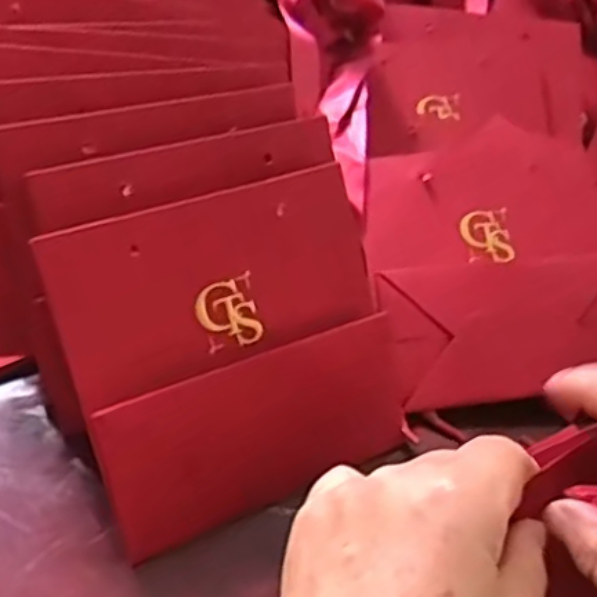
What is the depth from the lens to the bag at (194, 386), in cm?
35.2
